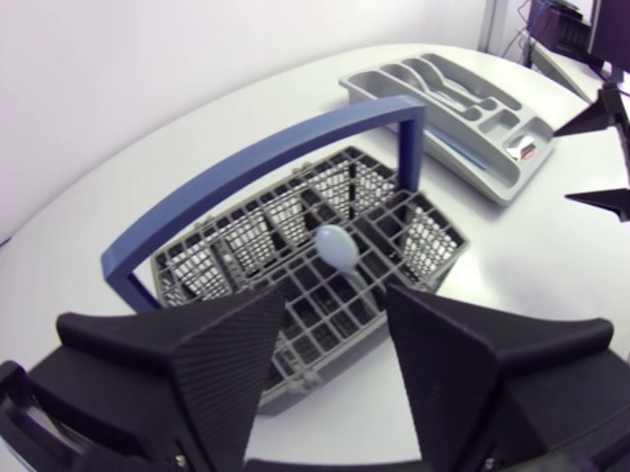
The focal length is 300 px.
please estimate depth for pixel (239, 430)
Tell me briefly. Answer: About 7.1 centimeters.
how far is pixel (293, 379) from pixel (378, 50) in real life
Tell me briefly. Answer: About 81.6 centimeters apart.
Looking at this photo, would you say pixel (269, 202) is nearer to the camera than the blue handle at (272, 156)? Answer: no
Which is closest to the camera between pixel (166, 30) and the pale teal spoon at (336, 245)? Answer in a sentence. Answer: The pale teal spoon at (336, 245) is in front.
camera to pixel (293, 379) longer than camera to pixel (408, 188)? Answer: no
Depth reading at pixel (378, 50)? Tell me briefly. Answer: About 69.1 centimeters from the camera.
